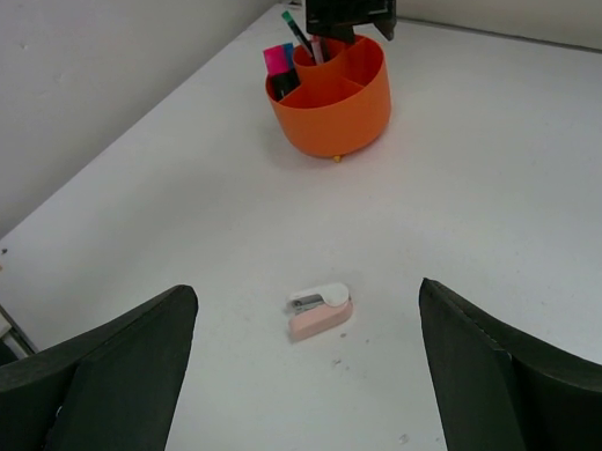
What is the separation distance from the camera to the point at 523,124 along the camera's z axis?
53.4 cm

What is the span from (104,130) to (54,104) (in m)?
0.087

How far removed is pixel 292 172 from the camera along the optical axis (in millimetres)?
596

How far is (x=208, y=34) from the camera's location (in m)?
0.862

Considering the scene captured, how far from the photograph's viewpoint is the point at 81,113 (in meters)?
0.752

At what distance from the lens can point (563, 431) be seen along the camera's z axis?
0.192 ft

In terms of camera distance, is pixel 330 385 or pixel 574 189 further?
pixel 574 189

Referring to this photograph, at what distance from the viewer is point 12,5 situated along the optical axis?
0.636m

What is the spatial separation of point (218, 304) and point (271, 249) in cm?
8.6

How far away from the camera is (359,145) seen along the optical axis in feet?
1.832

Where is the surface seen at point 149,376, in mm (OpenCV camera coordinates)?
(-36, 37, 111)

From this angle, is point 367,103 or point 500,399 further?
point 367,103

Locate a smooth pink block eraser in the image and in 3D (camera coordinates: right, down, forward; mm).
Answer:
(321, 320), at (19, 91, 432)

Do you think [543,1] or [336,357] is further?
[543,1]

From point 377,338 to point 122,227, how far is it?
38.8 centimetres

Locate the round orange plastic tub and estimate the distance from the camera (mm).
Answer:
(332,109), 508 mm

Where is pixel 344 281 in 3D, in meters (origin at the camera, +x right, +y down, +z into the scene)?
(0.045, 0.059, 0.475)

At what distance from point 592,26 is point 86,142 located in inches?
30.34

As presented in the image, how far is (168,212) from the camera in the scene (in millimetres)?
619
